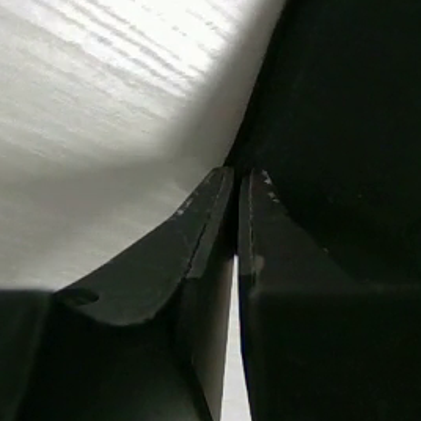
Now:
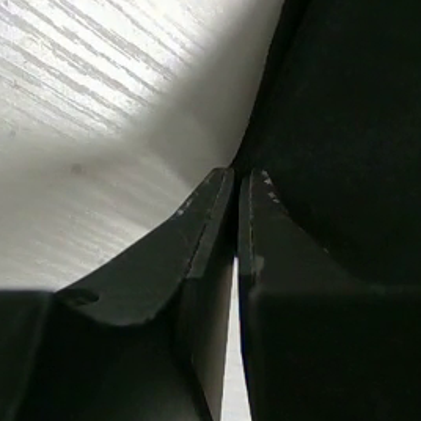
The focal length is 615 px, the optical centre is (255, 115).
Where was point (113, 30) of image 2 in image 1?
out of view
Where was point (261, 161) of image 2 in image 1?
moved
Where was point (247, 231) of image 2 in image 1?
on the gripper
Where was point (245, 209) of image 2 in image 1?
on the gripper
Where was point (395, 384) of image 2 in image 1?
on the gripper
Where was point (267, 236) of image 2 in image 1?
on the gripper
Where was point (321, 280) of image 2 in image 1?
on the gripper
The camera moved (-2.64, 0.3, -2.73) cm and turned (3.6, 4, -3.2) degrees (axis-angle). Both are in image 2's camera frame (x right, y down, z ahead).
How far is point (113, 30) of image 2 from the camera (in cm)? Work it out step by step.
In image 1: out of view, so can't triangulate
Depth ≈ 15.1 cm
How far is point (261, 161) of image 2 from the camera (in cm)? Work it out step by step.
In image 1: it moved, so can't triangulate
Depth ≈ 18.3 cm
